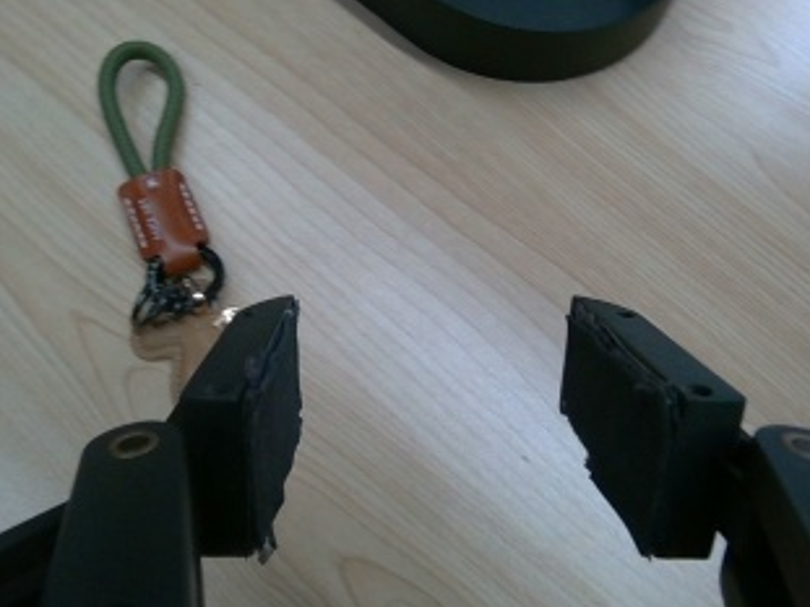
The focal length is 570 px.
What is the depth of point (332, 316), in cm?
21.1
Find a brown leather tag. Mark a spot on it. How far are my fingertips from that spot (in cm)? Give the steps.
Where the fingertips would meet: pixel (429, 340), depth ≈ 11.2 cm
Brown leather tag: pixel (167, 227), depth ≈ 20.7 cm
Ahead = object depth - fingertip depth = 20.7 - 11.2 = 9.5 cm
Right of the fingertips ≈ -8.8 cm
Down from the fingertips ≈ -3.5 cm
Total distance = √(ahead² + right² + down²) = √(9.5² + (-8.8)² + (-3.5)²) = 13.4 cm
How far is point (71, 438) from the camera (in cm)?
19.5
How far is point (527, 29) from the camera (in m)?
0.217
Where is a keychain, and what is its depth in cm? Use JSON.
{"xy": [181, 321], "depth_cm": 20.2}
